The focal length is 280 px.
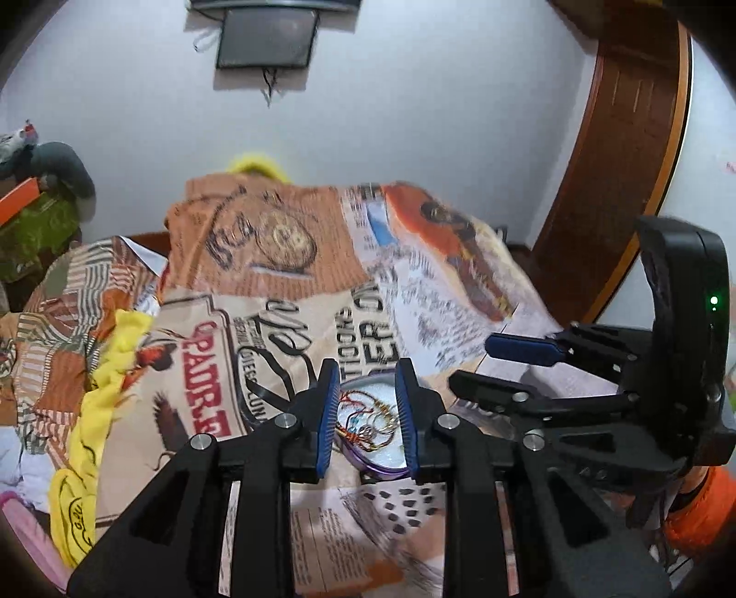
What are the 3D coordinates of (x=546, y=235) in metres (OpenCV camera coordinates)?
(1.408, -0.485, 1.885)

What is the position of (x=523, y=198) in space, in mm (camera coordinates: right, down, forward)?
(1159, -737, 1800)

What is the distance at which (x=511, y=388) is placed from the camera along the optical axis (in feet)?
0.418

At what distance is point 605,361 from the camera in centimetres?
12.3

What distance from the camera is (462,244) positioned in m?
0.646

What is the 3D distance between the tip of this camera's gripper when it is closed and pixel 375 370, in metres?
0.176

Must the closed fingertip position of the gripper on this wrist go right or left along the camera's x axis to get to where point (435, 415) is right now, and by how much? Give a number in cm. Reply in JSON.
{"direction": "right", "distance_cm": 2.3}

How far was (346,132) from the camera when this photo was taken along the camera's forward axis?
1187 millimetres

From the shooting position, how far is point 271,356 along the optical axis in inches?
11.02

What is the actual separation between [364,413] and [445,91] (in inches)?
60.57

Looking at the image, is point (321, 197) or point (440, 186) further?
point (440, 186)

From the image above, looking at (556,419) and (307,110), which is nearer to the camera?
(556,419)

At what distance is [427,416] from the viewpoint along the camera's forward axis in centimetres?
8.7

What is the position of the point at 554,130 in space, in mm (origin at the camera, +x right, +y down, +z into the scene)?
(1345, -1200, 1456)

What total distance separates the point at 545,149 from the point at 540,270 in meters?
0.952

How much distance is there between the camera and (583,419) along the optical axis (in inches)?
3.62

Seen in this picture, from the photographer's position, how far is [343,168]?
4.311 feet

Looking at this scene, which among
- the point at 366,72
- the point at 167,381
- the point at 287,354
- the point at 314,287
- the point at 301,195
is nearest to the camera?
the point at 167,381

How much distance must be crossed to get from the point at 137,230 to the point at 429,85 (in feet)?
5.510

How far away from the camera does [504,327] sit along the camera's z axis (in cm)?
38.7

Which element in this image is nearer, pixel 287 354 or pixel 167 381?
pixel 167 381

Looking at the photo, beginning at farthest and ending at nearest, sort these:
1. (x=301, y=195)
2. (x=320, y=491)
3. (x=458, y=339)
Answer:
(x=301, y=195), (x=458, y=339), (x=320, y=491)

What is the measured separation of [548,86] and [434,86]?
0.931m

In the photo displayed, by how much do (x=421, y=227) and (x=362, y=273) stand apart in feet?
0.776

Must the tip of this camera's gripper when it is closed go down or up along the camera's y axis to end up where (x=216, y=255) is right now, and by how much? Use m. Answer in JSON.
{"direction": "up", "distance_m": 0.104}

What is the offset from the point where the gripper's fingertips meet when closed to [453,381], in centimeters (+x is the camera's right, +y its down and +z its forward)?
(4.9, 1.4, 2.2)

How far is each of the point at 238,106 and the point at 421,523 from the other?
4.620ft
